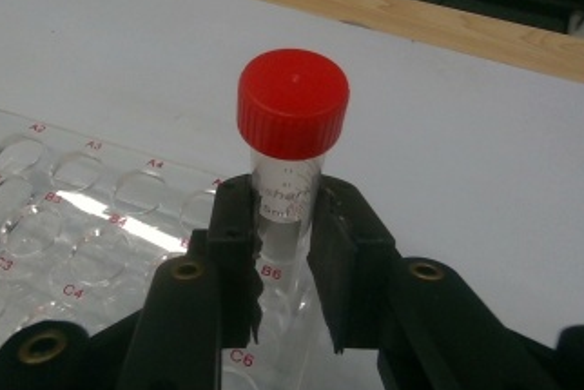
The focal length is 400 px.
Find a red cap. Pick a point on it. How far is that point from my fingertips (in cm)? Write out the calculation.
Where the fingertips would meet: pixel (275, 211), depth ≈ 11.2 cm
Red cap: pixel (294, 86), depth ≈ 5.9 cm
Ahead = object depth - fingertip depth = 5.9 - 11.2 = -5.3 cm
Right of the fingertips ≈ -0.1 cm
Down from the fingertips ≈ -2.2 cm
Total distance = √(ahead² + right² + down²) = √((-5.3)² + (-0.1)² + (-2.2)²) = 5.7 cm
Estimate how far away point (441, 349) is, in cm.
5.2
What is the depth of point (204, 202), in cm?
12.6
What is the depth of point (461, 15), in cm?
34.9
